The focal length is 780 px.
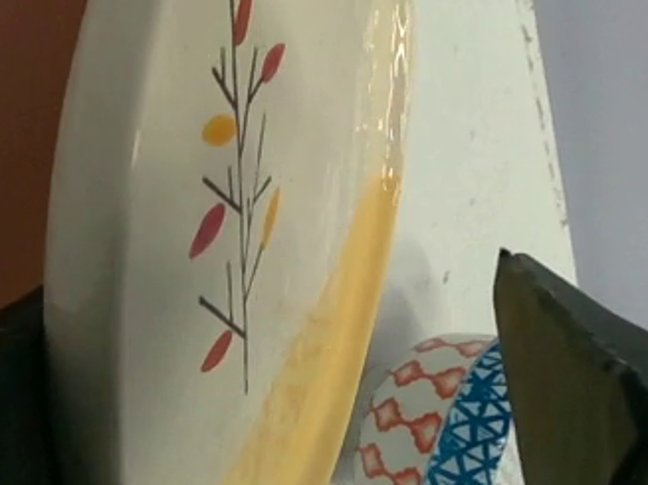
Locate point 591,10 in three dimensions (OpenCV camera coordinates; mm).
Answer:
(161, -139, 450)

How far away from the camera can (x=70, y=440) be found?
0.110 metres

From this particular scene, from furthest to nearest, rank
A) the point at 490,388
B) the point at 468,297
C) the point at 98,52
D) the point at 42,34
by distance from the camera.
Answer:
the point at 468,297 → the point at 490,388 → the point at 42,34 → the point at 98,52

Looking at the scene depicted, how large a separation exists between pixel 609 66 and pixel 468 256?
0.156 metres

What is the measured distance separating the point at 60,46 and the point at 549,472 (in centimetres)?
13.4

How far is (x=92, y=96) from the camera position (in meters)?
0.098

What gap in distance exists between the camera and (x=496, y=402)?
34.6cm

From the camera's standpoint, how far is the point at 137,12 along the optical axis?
0.317ft

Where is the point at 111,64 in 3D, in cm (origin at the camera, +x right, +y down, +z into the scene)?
(-2.7, -2.3, 9.7)

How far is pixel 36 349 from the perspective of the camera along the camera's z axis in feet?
0.349

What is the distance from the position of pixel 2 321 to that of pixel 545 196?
510 millimetres

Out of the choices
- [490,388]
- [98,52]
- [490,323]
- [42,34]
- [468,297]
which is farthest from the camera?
[490,323]

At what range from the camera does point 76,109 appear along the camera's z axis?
0.322 feet

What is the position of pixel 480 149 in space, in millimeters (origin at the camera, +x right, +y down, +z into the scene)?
(89, -53, 436)

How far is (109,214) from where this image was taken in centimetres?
9.9

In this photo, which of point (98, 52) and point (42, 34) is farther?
point (42, 34)

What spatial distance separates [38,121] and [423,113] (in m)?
0.223

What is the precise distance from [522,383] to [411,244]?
0.263 m

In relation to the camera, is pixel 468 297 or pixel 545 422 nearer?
pixel 545 422

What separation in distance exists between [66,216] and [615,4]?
0.416 metres

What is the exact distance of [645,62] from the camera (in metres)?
0.467

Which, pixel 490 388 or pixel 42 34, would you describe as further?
pixel 490 388

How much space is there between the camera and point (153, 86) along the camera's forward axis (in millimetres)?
99
